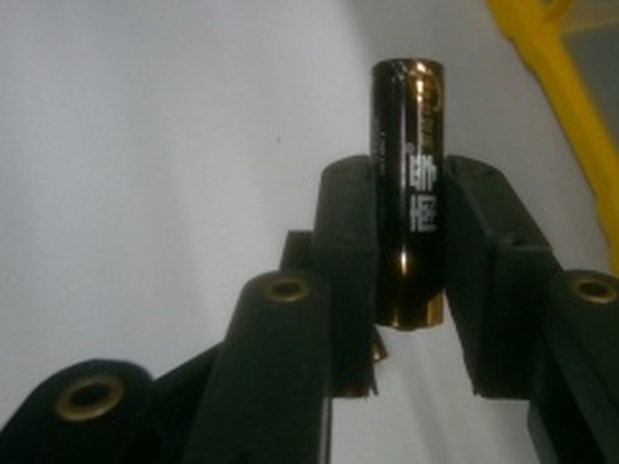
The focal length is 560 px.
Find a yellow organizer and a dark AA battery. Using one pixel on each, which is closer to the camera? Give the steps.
Yellow organizer: at (531, 3), depth ~ 30.6 cm
Dark AA battery: at (406, 80), depth ~ 10.1 cm
Comparison: 10.1 < 30.6
Answer: dark AA battery
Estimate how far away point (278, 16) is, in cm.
29.9
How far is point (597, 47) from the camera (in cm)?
27.6
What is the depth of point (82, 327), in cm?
21.9
